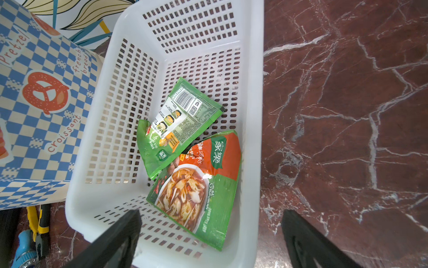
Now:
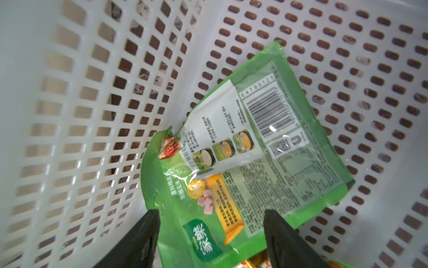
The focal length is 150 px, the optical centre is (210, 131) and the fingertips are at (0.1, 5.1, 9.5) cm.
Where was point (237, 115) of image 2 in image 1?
[172, 106]
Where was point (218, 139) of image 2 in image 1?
[165, 116]
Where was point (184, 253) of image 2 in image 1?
[155, 162]
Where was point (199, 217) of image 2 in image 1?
[161, 148]
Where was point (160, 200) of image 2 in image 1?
[147, 152]
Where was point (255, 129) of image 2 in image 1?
[181, 107]
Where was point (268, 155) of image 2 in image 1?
[189, 115]
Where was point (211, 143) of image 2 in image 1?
[163, 118]
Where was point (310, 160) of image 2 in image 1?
[206, 108]
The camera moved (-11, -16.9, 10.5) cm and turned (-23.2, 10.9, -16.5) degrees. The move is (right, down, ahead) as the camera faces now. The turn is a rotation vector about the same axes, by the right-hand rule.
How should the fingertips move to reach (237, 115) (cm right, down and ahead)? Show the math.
In image 1: (172, 106)
Lens distortion: small
Without the rotation = (172, 106) rotated by (23.2, -10.9, 16.5) degrees = (150, 12)
Parallax in y = 12 - 115 = -103 px
Pixels from centre = 12 - 131 = -119 px
Depth = (focal length · move down - pixels from centre · move ahead) / parallax = (150 · (-16.9) - (-119) · 10.5) / (-103) = (-2535 - (-1249.5)) / (-103) = -1285.5 / (-103) = 12.5 cm
Right of the camera = (x - centre x) · depth / focal length = (237 - 210) · 12.5 / 150 = 2.2 cm
Down from the camera = (y - centre y) · depth / focal length = (115 - 131) · 12.5 / 150 = -1.3 cm
From the fingertips = (right, down, depth) - fingertips = (2.2, -1.3, 12.5) - (0.1, 5.1, 9.5) = (2.1, -6.4, 3.0) cm
Would the fingertips close on that exact spot? no
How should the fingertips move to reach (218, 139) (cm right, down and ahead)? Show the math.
In image 1: (165, 116)
Lens distortion: small
Without the rotation = (165, 116) rotated by (23.2, -10.9, 16.5) degrees = (139, 23)
Parallax in y = 23 - 139 = -116 px
Pixels from centre = 23 - 131 = -108 px
Depth = (focal length · move down - pixels from centre · move ahead) / parallax = (150 · (-16.9) - (-108) · 10.5) / (-116) = (-2535 - (-1134)) / (-116) = -1401 / (-116) = 12.1 cm
Right of the camera = (x - centre x) · depth / focal length = (218 - 210) · 12.1 / 150 = 0.6 cm
Down from the camera = (y - centre y) · depth / focal length = (139 - 131) · 12.1 / 150 = 0.6 cm
From the fingertips = (right, down, depth) - fingertips = (0.6, 0.6, 12.1) - (0.1, 5.1, 9.5) = (0.5, -4.5, 2.6) cm
Would the fingertips close on that exact spot? no
